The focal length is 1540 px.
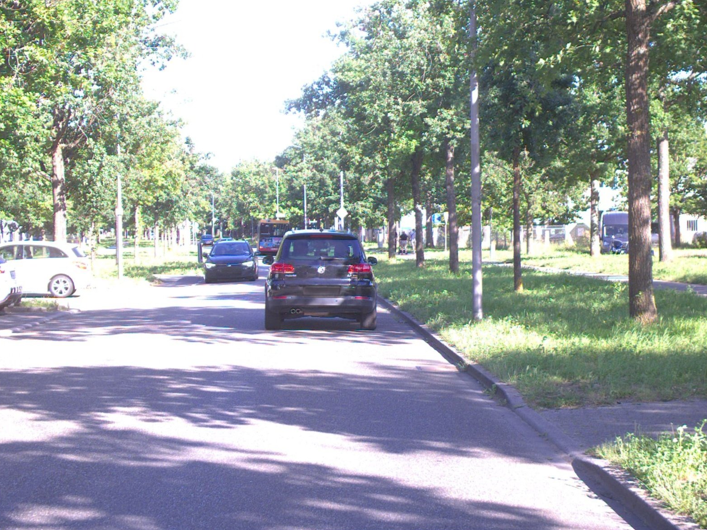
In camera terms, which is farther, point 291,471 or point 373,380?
point 373,380

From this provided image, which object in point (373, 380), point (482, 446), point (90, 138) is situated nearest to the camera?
point (482, 446)

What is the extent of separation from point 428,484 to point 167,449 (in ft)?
7.55

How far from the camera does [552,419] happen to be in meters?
12.5

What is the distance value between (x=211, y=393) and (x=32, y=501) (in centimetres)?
582

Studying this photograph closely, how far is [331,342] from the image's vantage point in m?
21.4

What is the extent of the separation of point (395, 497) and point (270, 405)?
4810 millimetres

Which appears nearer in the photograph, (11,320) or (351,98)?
(11,320)

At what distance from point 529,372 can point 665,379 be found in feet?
5.22

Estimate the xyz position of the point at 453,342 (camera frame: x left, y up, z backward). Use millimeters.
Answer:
(-1380, -1058, -21317)

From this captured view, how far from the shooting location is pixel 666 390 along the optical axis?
1364 centimetres

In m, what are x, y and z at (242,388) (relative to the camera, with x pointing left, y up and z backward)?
(1.09, -1.20, -15.12)

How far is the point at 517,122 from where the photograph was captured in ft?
102

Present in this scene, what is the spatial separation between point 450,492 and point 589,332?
10.3 m

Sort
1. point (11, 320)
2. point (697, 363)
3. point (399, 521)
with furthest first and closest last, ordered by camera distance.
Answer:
point (11, 320) > point (697, 363) > point (399, 521)

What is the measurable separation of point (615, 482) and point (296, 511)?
6.90ft

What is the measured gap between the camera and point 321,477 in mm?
9735

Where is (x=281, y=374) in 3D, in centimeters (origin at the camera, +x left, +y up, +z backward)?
(78, -118, -1675)

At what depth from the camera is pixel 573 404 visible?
13435 mm

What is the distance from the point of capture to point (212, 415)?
12975 millimetres

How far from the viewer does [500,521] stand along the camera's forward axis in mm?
8313

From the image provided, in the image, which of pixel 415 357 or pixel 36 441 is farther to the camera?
pixel 415 357

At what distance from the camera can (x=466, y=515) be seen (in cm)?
852
